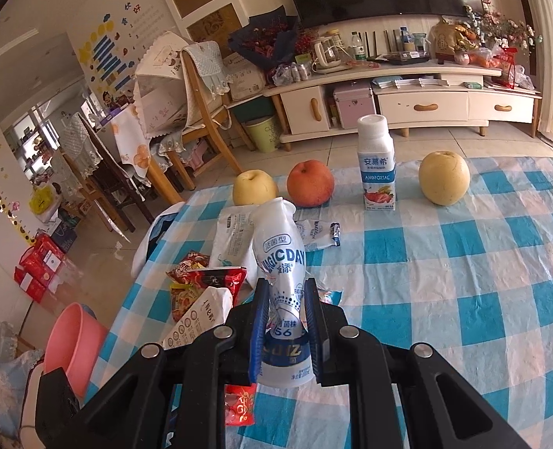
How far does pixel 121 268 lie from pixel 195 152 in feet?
3.54

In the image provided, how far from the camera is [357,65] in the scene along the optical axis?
1120mm

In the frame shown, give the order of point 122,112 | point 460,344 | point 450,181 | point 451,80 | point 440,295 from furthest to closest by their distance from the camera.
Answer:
point 122,112 → point 451,80 → point 450,181 → point 440,295 → point 460,344

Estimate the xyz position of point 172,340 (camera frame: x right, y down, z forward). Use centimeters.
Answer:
(-13.2, 14.4, 25.7)

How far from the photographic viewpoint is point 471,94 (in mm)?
863

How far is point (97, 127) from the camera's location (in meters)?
1.14

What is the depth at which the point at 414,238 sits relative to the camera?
28.1 centimetres

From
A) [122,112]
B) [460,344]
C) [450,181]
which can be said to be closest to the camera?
[460,344]

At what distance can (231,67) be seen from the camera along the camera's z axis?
137.5cm

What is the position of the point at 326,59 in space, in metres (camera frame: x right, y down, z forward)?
(0.270, -0.937, 1.110)

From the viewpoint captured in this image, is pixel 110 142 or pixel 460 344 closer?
pixel 460 344

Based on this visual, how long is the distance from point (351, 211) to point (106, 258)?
6.440 ft

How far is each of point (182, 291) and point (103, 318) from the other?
1295 mm

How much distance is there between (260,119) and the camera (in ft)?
4.99

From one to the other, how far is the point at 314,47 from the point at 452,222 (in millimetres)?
1355

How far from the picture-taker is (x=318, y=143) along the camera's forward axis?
1519 mm

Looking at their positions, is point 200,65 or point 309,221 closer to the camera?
point 309,221

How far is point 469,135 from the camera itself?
1056 mm

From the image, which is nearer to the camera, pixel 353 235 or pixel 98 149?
pixel 353 235

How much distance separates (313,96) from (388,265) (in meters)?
1.25

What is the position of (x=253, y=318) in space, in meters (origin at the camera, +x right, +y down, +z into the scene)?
(-0.009, 0.037, 0.091)

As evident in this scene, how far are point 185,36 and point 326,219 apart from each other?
6.198ft

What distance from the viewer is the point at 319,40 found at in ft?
3.44
